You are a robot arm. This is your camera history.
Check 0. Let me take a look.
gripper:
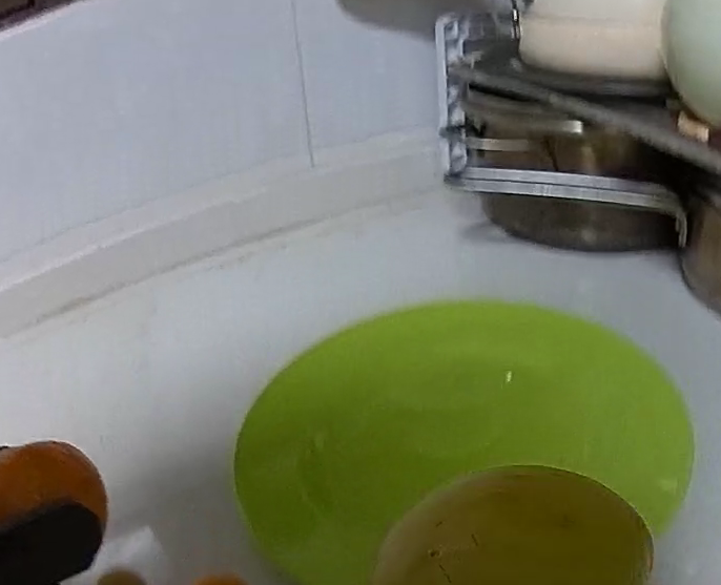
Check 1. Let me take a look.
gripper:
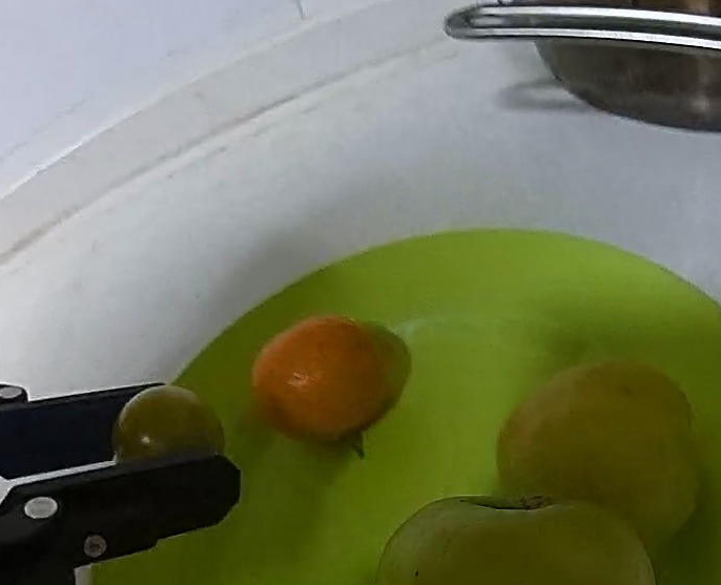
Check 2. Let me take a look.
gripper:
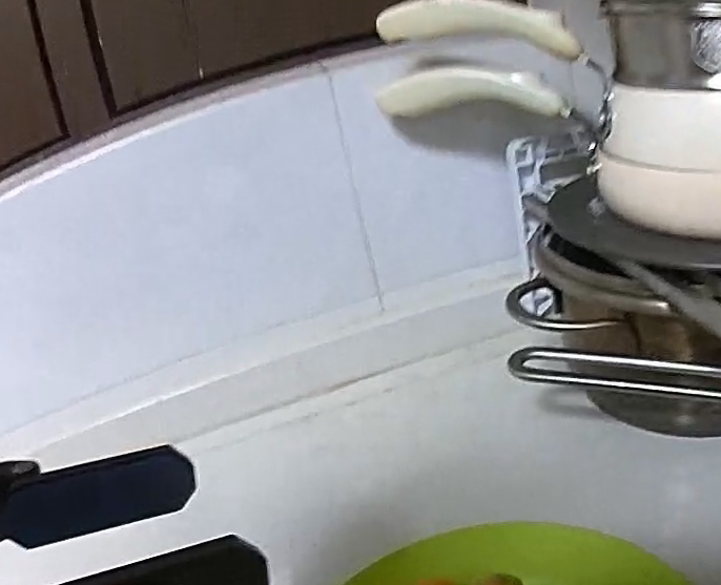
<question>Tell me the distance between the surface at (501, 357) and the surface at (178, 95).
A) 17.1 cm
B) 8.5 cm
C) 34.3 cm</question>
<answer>C</answer>
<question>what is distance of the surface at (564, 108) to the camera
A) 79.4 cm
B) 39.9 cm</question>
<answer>B</answer>
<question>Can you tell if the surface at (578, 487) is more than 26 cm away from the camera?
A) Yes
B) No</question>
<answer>A</answer>
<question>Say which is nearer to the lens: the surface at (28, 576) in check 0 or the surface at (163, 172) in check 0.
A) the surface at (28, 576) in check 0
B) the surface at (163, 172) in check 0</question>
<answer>A</answer>
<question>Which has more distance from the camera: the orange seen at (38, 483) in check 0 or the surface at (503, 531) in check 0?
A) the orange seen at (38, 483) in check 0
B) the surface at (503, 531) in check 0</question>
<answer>A</answer>
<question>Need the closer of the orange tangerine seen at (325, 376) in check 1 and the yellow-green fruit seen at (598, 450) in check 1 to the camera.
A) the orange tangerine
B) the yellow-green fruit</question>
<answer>B</answer>
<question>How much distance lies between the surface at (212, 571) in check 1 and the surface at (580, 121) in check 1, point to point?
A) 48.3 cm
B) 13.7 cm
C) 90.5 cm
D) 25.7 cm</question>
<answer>D</answer>
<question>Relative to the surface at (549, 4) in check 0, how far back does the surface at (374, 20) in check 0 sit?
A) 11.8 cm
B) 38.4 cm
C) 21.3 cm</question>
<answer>A</answer>
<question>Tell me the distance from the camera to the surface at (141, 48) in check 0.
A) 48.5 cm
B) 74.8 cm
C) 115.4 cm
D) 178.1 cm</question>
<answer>A</answer>
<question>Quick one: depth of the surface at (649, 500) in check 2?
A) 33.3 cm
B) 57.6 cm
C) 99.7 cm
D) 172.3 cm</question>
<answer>A</answer>
